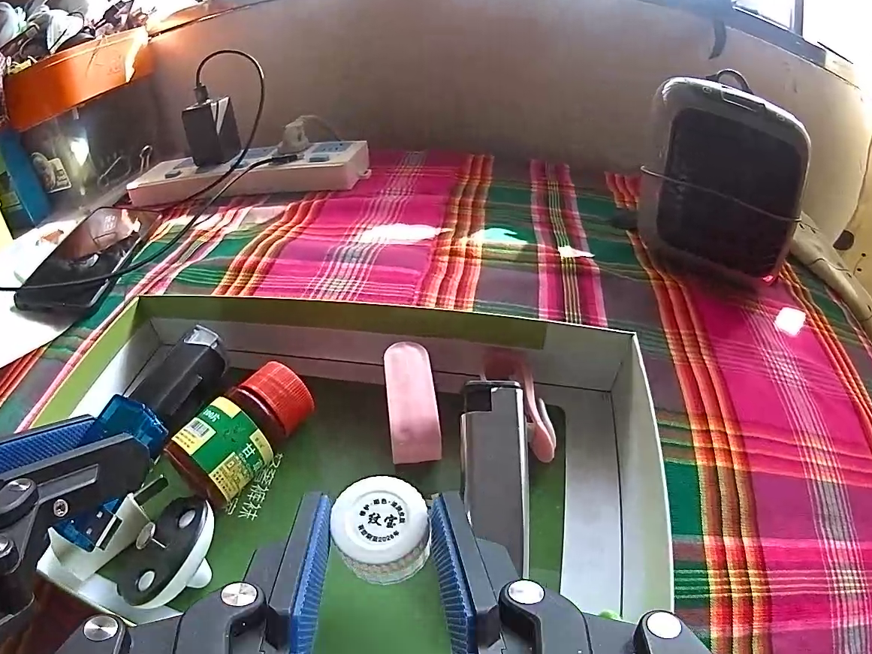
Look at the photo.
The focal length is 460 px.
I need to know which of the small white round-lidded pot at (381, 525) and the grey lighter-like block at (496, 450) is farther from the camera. The grey lighter-like block
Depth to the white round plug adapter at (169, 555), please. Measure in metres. 0.131 metres
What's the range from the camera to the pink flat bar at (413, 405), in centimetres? 16.6 centimetres
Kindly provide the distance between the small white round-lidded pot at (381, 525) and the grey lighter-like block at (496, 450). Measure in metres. 0.050 metres
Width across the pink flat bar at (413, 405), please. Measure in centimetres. 1.8 centimetres
